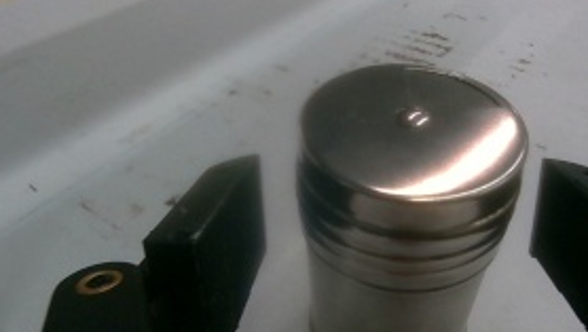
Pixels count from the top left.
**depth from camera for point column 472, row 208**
about 7cm

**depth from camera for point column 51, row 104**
about 24cm

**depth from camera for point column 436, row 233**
about 7cm

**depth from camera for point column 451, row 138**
about 7cm

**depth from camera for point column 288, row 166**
about 19cm

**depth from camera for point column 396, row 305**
about 8cm

